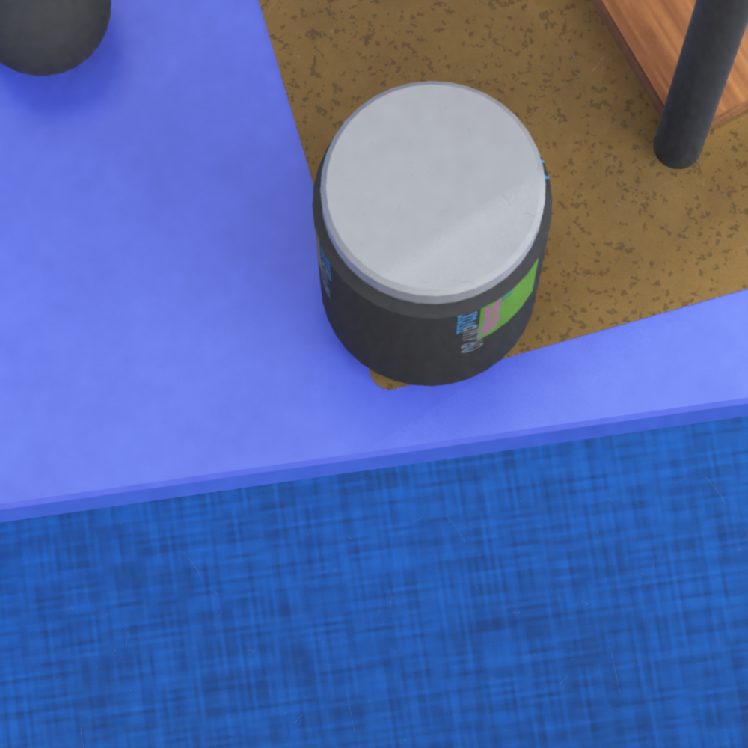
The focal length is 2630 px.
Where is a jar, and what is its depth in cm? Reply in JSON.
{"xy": [431, 232], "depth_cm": 92.5}
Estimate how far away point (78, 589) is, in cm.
195.6
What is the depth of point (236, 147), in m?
1.073
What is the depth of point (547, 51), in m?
1.081
